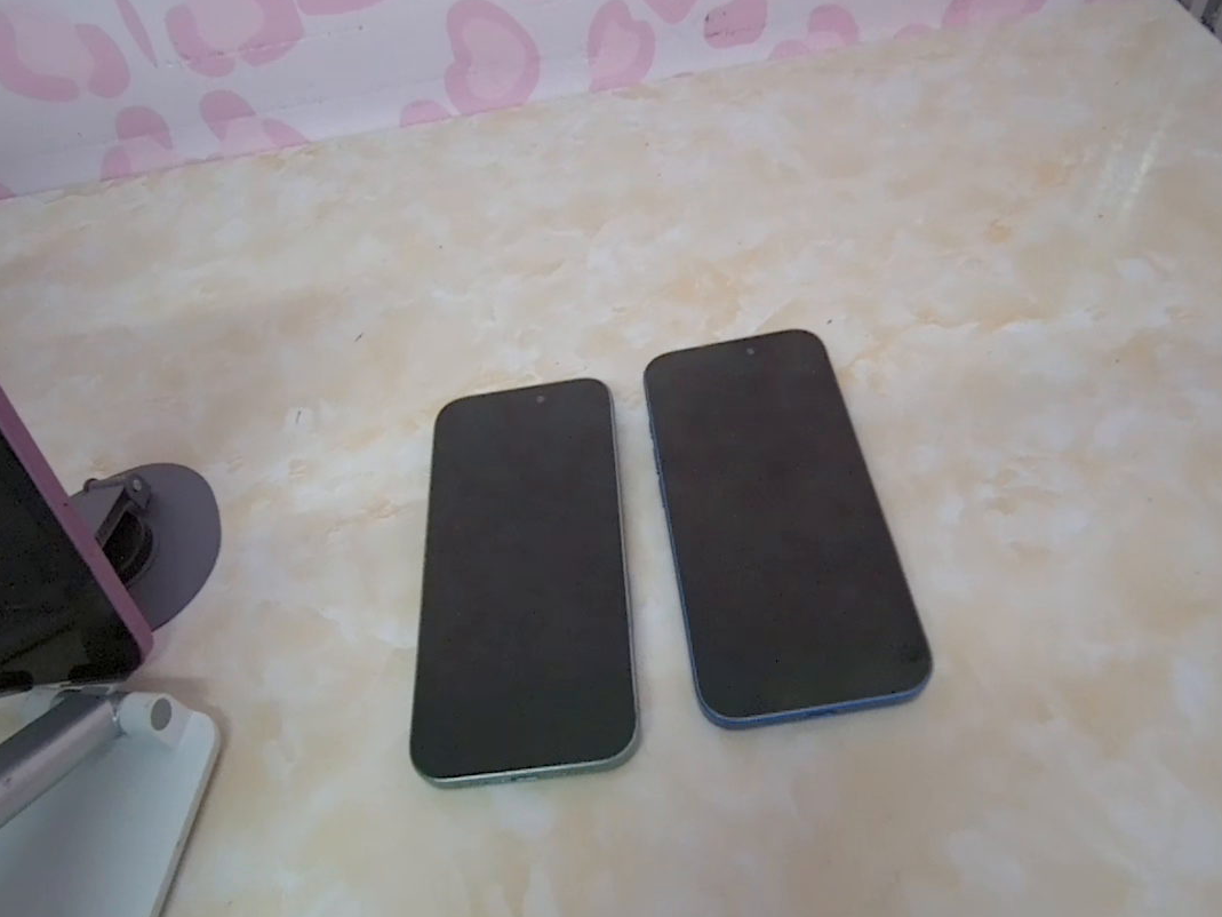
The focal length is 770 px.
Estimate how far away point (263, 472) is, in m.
0.313
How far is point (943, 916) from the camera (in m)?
0.198
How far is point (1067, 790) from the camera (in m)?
0.211
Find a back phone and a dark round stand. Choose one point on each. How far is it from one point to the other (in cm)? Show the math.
Back phone: at (521, 693), depth ≈ 23.9 cm
Dark round stand: at (149, 512), depth ≈ 30.7 cm
Offset across the image ≈ 16.7 cm
Depth offset = 30.7 − 23.9 = 6.8 cm
Distance = √(offset across the image² + depth offset²) = √(16.7² + 6.8²) = 18.0 cm
